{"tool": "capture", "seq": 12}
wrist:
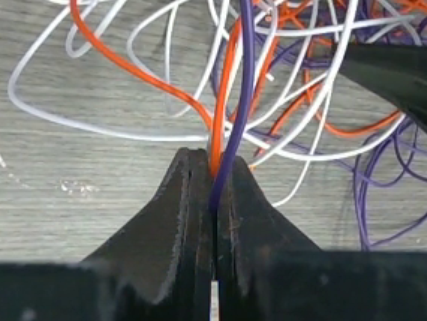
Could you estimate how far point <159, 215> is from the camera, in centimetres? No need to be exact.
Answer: 10
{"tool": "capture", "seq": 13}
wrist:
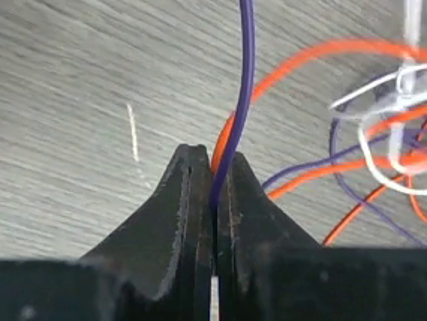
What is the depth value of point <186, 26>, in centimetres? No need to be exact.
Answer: 22
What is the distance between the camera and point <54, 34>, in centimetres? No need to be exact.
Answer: 20
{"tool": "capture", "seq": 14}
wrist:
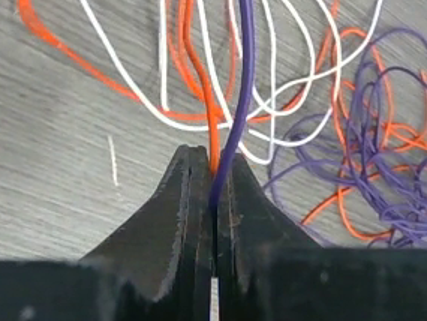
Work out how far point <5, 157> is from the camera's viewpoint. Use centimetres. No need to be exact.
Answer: 25
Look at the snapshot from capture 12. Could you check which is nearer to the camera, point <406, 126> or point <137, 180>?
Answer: point <137, 180>
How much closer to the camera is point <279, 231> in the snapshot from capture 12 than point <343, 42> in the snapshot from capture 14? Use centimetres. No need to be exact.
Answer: 22
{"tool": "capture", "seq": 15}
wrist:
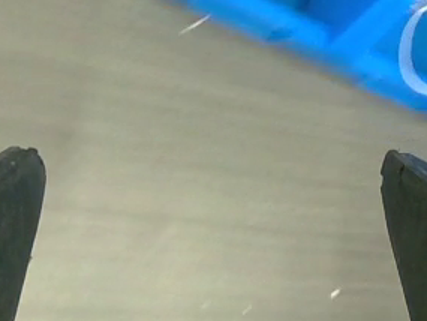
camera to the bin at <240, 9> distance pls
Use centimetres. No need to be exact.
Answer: 39
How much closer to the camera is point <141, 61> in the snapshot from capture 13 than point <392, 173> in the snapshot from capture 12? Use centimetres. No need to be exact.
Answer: 9
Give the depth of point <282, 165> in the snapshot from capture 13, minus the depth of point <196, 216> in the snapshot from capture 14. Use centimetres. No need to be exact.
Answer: 16
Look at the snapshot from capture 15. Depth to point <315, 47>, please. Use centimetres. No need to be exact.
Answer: 41
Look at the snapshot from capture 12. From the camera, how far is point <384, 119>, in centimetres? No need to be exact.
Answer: 29
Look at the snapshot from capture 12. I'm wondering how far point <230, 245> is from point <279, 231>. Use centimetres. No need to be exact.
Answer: 1
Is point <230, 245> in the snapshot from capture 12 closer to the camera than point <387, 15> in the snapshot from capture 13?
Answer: yep
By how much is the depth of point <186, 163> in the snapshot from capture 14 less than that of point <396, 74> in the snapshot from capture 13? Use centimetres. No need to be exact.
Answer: 13
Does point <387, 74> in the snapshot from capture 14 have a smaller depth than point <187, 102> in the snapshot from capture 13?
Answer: nope
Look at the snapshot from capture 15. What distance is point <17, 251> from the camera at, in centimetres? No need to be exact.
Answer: 13
